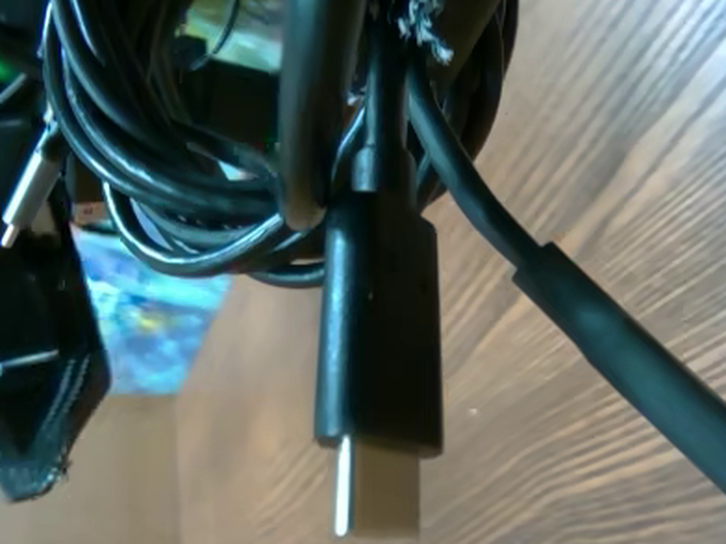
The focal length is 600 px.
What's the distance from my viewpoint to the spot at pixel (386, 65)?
90 millimetres
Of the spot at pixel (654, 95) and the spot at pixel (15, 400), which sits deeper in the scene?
the spot at pixel (15, 400)
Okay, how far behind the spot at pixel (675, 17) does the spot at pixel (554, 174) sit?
43 millimetres
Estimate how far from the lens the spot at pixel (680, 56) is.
190 millimetres
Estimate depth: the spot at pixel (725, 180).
173 millimetres
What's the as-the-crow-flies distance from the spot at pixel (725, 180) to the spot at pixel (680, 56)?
46 millimetres
